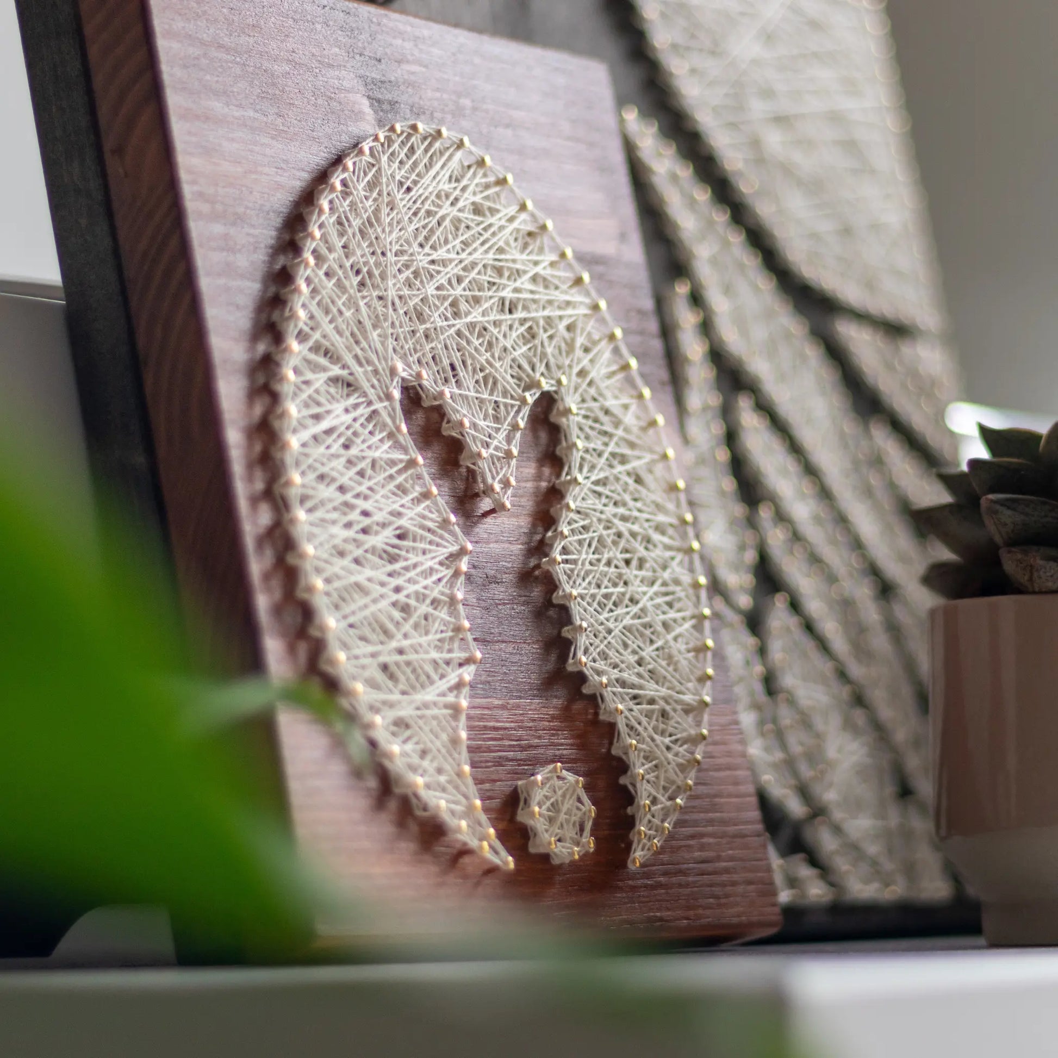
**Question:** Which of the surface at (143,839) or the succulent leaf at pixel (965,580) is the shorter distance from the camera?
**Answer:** The surface at (143,839)

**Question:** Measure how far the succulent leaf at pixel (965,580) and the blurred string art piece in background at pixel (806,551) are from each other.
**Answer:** 12.1 cm

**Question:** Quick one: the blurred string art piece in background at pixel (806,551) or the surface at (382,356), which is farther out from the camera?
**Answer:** The blurred string art piece in background at pixel (806,551)

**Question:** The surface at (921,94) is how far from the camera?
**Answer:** 87.4 cm

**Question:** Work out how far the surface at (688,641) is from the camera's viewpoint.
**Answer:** 54.4 cm

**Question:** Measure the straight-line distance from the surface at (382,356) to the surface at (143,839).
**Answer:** 25.2 cm

